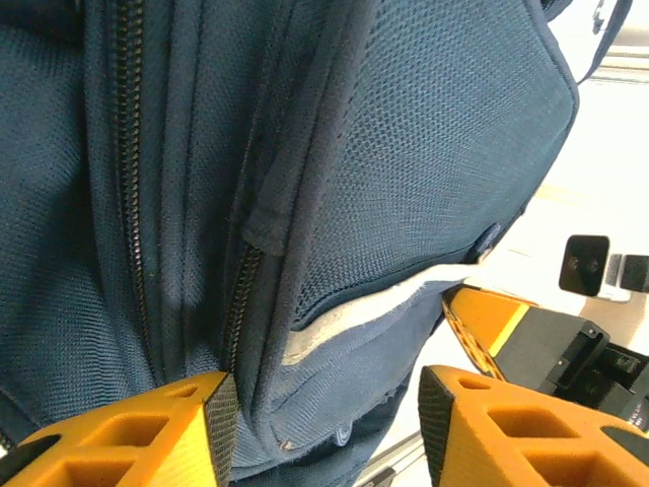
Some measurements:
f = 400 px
What is the distance between the camera and the zipper at (126,153)? 7.9 cm.
Checking: how far is point (203,266) from my camera right now? 9.3 cm.
Length of the straight line joining point (23,88) and the zipper at (126,153)? 2.1 cm.
Is point (66,388) set back farther from the camera than point (170,57)? Yes.
Is point (601,370) less than 40 cm away from where the picture was taken? Yes.
